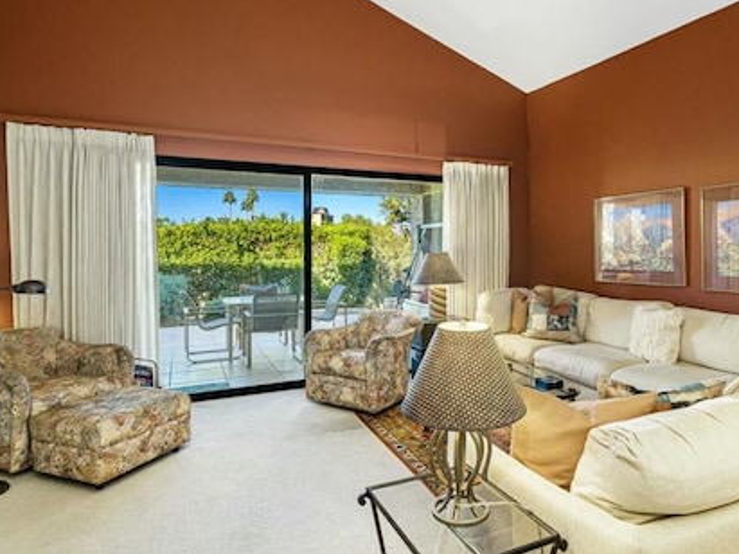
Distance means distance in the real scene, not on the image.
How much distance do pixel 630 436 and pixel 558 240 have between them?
4.55m

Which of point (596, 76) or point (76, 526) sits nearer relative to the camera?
point (76, 526)

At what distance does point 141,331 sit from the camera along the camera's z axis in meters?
4.72

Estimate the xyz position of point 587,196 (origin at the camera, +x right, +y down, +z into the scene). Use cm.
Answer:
(227, -83, 510)

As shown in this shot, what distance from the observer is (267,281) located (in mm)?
5271

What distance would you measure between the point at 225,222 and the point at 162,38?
166 cm

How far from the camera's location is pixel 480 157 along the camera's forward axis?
18.9 ft

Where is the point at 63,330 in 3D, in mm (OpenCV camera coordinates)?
(-2337, 390, 4483)

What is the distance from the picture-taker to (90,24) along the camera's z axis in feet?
14.7

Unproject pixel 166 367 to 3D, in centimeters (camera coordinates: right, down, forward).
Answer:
(-179, 80, 509)

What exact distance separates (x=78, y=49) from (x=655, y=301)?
5260mm

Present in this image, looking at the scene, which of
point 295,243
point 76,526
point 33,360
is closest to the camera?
point 76,526

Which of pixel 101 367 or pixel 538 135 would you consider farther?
pixel 538 135

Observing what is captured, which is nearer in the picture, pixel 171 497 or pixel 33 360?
pixel 171 497

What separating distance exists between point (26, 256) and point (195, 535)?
2.76 metres

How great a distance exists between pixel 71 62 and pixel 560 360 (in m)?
4.65

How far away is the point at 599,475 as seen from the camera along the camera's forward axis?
1.39 m

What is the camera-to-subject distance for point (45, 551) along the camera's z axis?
2.77 metres

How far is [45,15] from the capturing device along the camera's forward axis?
437cm

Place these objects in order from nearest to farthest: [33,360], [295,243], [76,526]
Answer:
1. [76,526]
2. [33,360]
3. [295,243]

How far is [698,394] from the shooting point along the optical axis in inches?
69.0

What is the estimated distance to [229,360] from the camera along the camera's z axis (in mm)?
5299

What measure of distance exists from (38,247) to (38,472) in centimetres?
172
